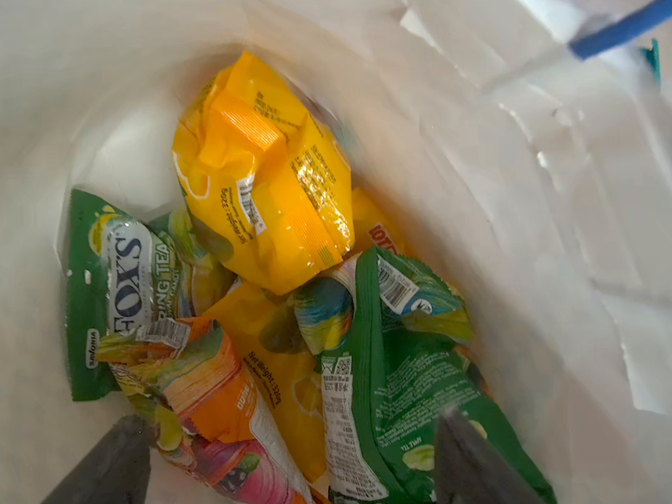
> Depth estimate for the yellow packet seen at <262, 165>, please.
250 mm
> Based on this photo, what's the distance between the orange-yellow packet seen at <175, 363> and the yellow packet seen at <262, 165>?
120 mm
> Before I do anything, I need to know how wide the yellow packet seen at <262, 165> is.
124 mm
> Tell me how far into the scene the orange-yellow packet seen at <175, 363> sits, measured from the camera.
241 mm
